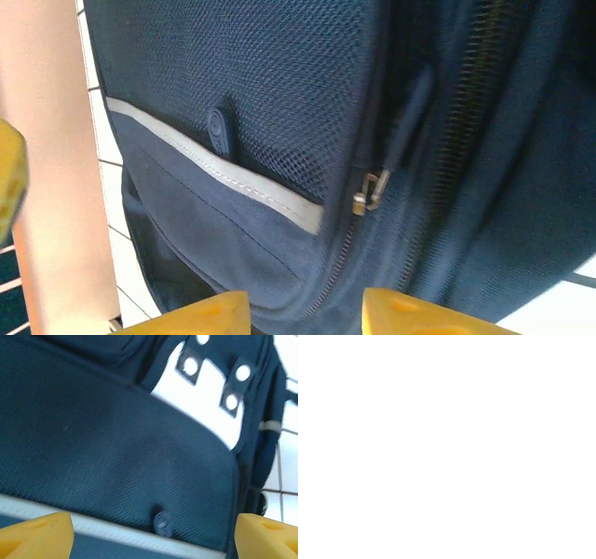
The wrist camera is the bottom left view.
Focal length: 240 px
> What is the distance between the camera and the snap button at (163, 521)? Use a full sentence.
The camera sees the snap button at (163, 521) at a depth of 169 mm.
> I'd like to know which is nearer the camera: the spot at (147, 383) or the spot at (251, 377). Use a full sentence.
Between the spot at (147, 383) and the spot at (251, 377), the one more in the foreground is the spot at (147, 383).
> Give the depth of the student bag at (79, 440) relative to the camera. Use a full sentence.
From the viewpoint of this photo, the student bag at (79, 440) is 150 mm away.
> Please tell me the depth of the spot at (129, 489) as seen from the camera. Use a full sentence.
From where the picture was taken, the spot at (129, 489) is about 159 mm away.
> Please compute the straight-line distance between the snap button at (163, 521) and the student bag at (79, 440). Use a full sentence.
The vector from the snap button at (163, 521) to the student bag at (79, 440) has a length of 79 mm.
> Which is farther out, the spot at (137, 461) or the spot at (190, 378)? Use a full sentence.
In this photo, of the spot at (137, 461) and the spot at (190, 378), the more distant one is the spot at (190, 378).
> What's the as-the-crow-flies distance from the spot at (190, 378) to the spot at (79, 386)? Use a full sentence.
distance from the spot at (190, 378) to the spot at (79, 386) is roughly 94 mm
